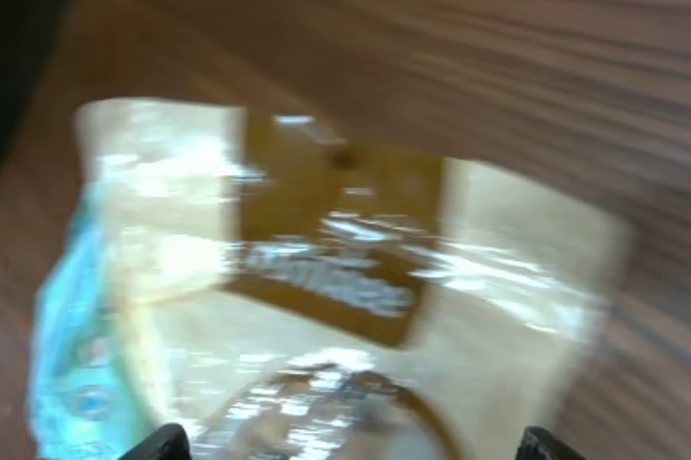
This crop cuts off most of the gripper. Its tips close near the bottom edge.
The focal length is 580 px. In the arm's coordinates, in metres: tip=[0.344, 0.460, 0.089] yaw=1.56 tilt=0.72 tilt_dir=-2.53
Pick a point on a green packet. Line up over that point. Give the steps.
Green packet: at (90, 425)
Where the gripper would land: (485, 398)
Offset right in the image ~ -0.125 m
Offset up in the image ~ -0.012 m
Image right, in the arm's axes = (cos(yaw), sin(yaw)) = (cos(1.56), sin(1.56)) = (0.011, 1.000)
Image up, in the arm's axes = (-sin(yaw), cos(yaw)) = (-1.000, 0.011)
Move = offset right * image right + offset up * image up = -0.125 * (0.011, 1.000) + (-0.012) * (-1.000, 0.011) = (0.011, -0.125) m
New position = tip + move = (0.344, 0.460) + (0.011, -0.125) = (0.355, 0.335) m
Distance to move = sqrt(0.011**2 + (-0.125)**2) = 0.125 m
Lined up already (within 0.02 m)? 0.125 >= 0.02, so no
